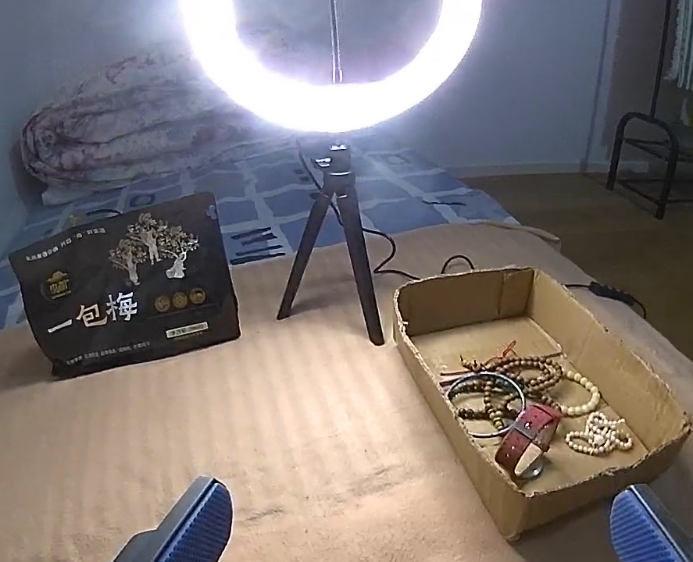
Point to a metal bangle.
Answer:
(476,396)

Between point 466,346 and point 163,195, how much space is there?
78.8 centimetres

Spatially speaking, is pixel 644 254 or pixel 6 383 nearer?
pixel 6 383

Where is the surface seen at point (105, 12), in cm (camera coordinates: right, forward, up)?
(-79.0, 122.7, 87.8)

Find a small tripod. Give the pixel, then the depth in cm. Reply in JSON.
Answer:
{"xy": [355, 253], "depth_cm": 49.0}

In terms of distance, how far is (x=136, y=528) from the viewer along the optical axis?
31.2cm

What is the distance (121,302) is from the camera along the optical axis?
47.7 centimetres

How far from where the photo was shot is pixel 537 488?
315 millimetres

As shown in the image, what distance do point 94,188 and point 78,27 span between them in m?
0.662

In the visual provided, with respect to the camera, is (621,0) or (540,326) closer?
(540,326)

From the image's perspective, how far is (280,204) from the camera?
0.900m

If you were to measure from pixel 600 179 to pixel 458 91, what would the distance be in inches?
32.29

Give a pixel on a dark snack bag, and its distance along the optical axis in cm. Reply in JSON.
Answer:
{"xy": [124, 288], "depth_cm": 47.6}

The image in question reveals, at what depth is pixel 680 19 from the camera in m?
1.346

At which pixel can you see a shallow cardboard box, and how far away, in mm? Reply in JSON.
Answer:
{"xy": [659, 396], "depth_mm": 326}

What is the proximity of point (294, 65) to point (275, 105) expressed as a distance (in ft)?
0.150

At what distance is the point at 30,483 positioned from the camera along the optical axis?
1.132 ft

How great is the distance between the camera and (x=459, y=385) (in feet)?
1.366

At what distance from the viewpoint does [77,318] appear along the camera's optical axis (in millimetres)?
466

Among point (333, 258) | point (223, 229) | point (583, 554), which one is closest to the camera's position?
point (583, 554)

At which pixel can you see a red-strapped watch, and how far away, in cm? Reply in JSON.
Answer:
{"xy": [523, 442], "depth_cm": 29.8}

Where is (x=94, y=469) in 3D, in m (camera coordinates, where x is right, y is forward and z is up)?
(-0.230, 0.363, -0.156)
